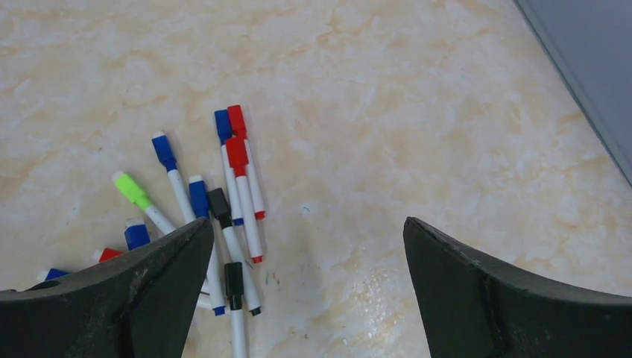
lateral delta fingertips to the black cap near (233,275) left: 0.057 m
Is the blue cap near (222,119) within 0.05 m of the gripper's line of approach? (Y/N) N
